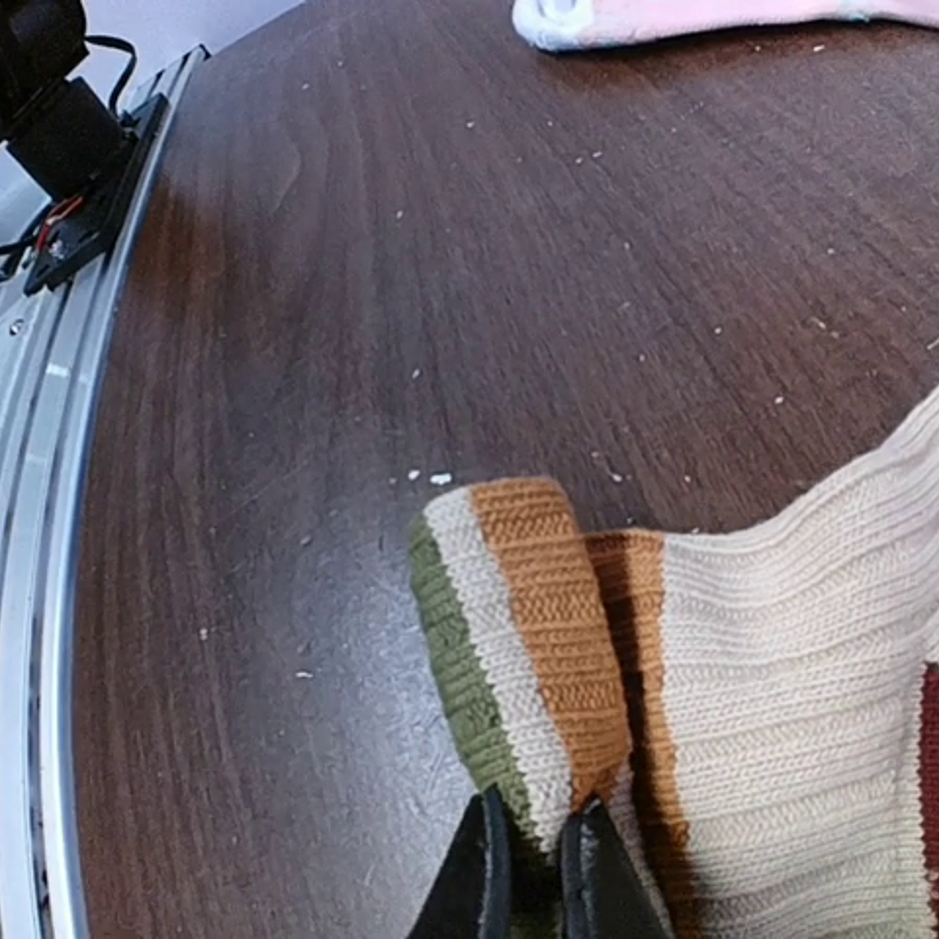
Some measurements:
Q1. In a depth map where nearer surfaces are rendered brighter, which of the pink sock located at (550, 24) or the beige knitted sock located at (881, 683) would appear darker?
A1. the pink sock

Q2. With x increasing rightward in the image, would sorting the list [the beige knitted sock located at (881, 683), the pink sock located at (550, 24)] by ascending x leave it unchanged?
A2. no

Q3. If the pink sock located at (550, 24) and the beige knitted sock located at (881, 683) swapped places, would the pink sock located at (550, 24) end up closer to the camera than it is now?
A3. yes

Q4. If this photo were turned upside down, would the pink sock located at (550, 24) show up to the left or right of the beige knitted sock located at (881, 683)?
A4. right

